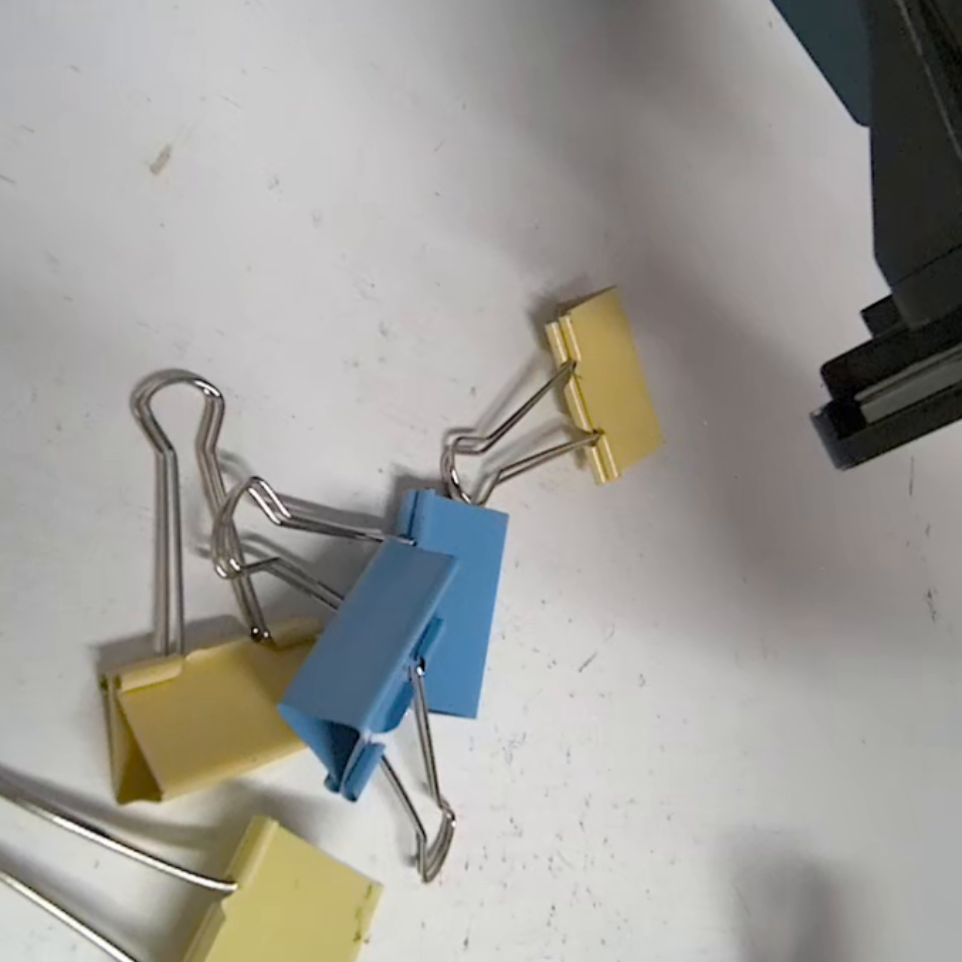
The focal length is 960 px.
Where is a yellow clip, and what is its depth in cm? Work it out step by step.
Location: (588, 335)
Edges: (579, 302), (628, 469)
Span in pixels = sqrt((628 - 579)^2 + (469 - 302)^2) = 174 px
Real span: about 5.1 cm
Depth = focal length * real span / span in pixels = 960 * 5.1 / 174 = 28.1 cm
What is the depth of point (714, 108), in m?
0.387
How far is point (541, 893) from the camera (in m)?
0.283
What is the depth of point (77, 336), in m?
0.193
